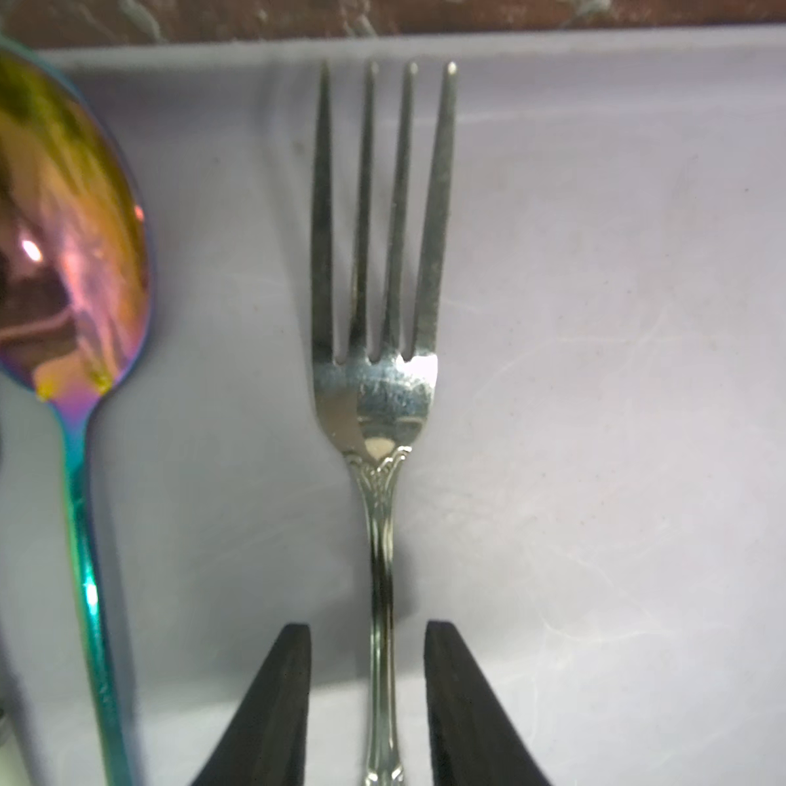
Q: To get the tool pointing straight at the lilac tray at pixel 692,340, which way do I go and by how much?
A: 7.8 cm right, then 5.0 cm up
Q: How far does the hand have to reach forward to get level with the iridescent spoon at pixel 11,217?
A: Around 0.9 cm
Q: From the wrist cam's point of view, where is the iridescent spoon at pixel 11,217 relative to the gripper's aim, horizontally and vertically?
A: 5.4 cm left, then 8.0 cm up
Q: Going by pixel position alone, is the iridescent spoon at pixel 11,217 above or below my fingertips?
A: Above
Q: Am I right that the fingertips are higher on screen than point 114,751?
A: Yes
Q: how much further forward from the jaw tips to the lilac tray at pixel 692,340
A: Around 3.7 cm
